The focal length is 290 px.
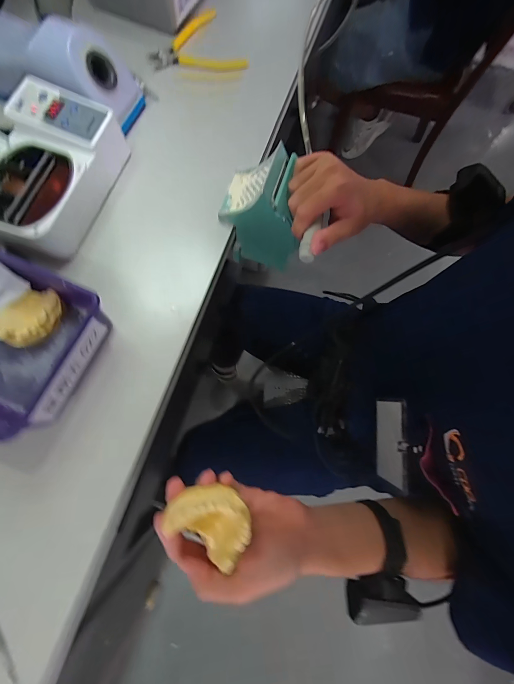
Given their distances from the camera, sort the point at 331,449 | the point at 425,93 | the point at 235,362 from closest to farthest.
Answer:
the point at 331,449
the point at 235,362
the point at 425,93

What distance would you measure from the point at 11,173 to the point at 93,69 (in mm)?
172

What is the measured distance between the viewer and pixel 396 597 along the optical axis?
29.4 centimetres

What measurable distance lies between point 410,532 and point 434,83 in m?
1.486

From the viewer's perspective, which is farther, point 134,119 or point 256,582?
point 134,119

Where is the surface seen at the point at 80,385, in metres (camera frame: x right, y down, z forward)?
(-0.196, 0.048, 0.322)

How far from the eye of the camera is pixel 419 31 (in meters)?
0.949

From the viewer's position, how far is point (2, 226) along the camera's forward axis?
0.318 m

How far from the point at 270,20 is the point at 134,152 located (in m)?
0.347

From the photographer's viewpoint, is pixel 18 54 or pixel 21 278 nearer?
pixel 21 278

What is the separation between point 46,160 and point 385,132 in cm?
171.8

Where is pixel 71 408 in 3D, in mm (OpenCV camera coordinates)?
(-203, 73, 318)

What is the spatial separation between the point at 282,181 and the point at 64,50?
0.307m

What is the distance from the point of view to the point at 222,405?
1.169 m

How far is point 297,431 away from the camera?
0.644 meters

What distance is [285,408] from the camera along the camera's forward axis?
0.682 meters

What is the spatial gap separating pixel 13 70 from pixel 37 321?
0.358 metres

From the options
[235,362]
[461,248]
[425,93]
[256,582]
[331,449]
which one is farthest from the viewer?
[425,93]

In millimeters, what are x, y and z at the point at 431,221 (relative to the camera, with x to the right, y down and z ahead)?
(230, -159, 384)

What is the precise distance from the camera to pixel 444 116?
1.119 meters

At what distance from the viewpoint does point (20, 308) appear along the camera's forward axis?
12.82 inches

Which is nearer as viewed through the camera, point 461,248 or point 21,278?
point 21,278

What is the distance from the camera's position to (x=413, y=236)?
1.308 ft
